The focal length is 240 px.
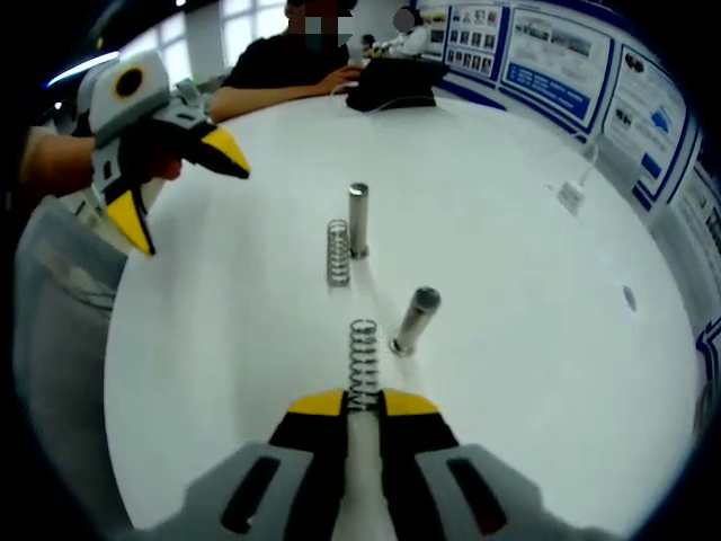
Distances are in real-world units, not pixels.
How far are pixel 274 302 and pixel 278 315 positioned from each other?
10mm

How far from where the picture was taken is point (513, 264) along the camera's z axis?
0.576 feet

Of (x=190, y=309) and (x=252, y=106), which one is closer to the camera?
(x=190, y=309)

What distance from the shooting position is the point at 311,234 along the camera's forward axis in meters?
0.185

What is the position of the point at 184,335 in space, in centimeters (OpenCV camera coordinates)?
(-13.0, 4.1, 13.1)

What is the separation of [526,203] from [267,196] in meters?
0.299

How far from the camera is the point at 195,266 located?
165 mm

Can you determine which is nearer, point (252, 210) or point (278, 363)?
point (278, 363)

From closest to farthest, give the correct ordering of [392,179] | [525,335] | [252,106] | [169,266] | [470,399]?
[470,399]
[525,335]
[169,266]
[392,179]
[252,106]

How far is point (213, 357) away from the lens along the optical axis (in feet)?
0.410

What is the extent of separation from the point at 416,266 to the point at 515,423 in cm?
13.2

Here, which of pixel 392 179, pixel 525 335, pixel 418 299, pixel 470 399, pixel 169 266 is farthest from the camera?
pixel 392 179

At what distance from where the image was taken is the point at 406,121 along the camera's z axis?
14.08 inches

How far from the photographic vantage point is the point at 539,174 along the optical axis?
29.1 centimetres

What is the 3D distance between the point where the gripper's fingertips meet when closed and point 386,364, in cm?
1.6

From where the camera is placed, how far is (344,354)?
13.3 cm

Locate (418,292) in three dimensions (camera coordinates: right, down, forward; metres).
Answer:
(0.021, 0.005, 0.090)

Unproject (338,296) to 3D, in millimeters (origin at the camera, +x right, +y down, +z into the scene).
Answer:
(-17, 12, 154)

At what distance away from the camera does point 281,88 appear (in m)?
0.421

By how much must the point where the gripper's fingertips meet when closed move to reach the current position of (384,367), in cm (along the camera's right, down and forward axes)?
(0.8, -1.1, 0.3)

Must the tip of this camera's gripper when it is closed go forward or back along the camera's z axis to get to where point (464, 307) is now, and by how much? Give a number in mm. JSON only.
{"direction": "forward", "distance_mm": 27}

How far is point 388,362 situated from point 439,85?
394.3 cm

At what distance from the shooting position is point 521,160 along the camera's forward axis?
0.311 metres

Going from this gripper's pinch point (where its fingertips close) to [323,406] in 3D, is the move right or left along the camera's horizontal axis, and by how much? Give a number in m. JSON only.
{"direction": "left", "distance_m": 0.020}

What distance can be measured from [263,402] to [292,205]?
16.8 centimetres

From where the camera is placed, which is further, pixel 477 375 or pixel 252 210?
pixel 252 210

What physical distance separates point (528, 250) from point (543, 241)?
35 mm
